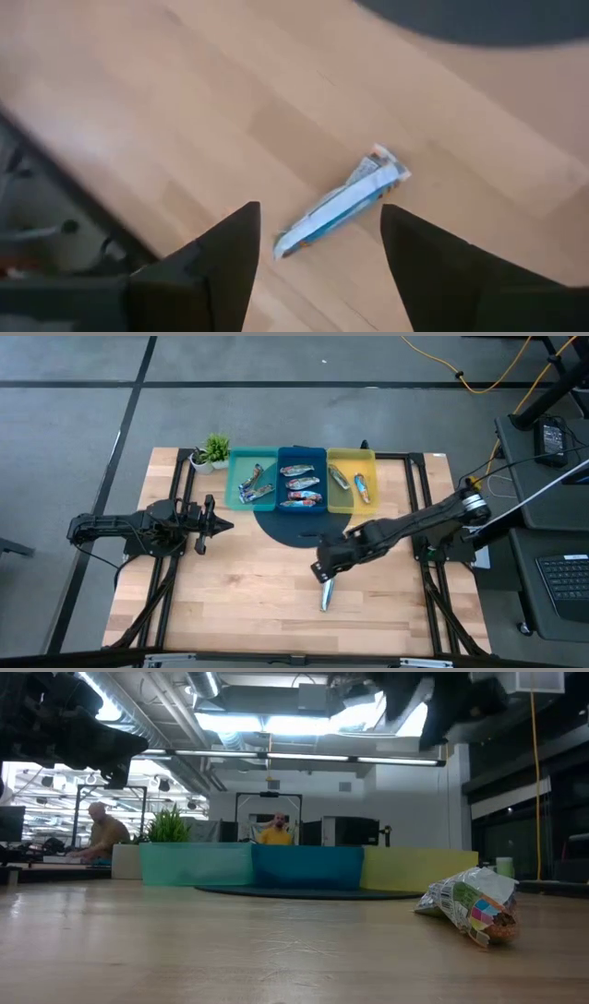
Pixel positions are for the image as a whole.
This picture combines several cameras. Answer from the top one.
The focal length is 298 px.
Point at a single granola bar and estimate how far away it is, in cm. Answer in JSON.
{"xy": [340, 205], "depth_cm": 25.0}
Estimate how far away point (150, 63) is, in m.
0.326
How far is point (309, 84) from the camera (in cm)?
26.9
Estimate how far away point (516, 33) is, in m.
0.211
